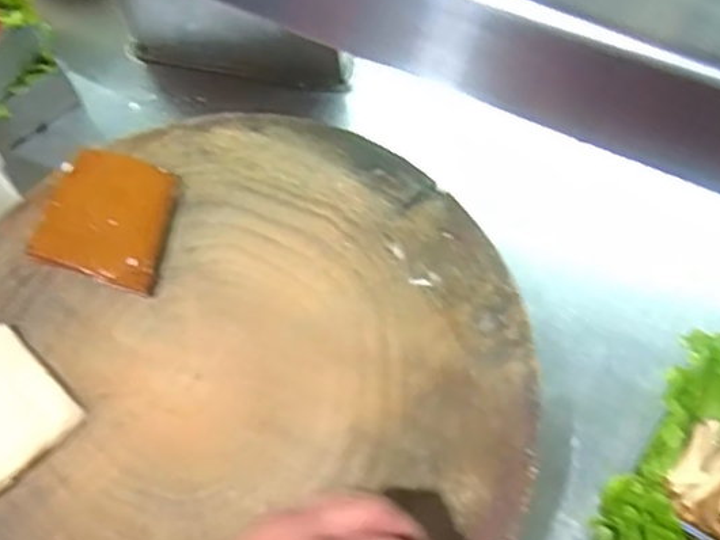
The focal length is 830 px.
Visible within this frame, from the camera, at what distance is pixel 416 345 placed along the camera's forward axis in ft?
1.970

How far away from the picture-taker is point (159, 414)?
1.952 ft

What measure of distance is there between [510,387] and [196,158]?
12.27 inches

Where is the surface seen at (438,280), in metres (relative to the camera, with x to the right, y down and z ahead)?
(0.058, 0.008, 0.615)

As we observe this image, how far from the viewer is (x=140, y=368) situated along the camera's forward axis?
2.023 feet

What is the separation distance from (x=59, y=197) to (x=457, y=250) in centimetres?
31.4

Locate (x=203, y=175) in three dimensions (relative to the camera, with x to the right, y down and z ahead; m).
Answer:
(-0.127, -0.077, 0.668)

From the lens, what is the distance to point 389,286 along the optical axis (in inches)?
24.43

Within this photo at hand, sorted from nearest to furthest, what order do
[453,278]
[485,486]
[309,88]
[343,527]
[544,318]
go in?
1. [343,527]
2. [485,486]
3. [453,278]
4. [544,318]
5. [309,88]

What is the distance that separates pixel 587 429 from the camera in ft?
2.129

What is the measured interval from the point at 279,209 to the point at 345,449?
7.90 inches

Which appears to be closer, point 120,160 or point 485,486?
point 485,486

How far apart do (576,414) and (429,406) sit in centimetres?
14.4

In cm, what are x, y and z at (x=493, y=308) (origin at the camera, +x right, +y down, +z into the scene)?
(9.6, 2.8, 59.6)

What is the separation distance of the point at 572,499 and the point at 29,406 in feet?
1.352

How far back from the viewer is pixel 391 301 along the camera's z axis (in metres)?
0.616

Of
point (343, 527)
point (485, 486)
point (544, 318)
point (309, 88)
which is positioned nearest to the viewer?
point (343, 527)

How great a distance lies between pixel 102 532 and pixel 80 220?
0.238 m

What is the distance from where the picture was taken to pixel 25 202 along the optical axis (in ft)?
2.160

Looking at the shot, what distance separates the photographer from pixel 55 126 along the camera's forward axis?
0.814m

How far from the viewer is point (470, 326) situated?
590 millimetres

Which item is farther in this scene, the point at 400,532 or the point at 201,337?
the point at 201,337

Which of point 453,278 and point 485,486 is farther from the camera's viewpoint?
point 453,278
